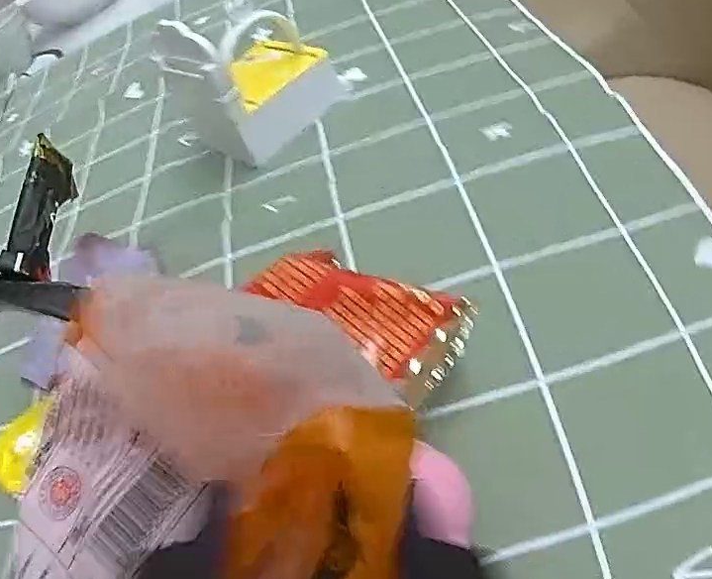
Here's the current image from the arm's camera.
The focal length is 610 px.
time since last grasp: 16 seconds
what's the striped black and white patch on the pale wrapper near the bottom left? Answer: a barcode
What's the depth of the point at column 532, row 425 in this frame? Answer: Roughly 17.0 cm
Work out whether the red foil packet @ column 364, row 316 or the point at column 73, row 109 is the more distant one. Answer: The point at column 73, row 109
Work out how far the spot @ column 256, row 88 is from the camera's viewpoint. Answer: Roughly 28.0 cm
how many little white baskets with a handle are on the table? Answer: just one
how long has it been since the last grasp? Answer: it's been 16 seconds since the last grasp.
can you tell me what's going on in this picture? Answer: a gripper is over a green tablecloth with a white grid, with several colourful wrappers and a small white and yellow basket on it.
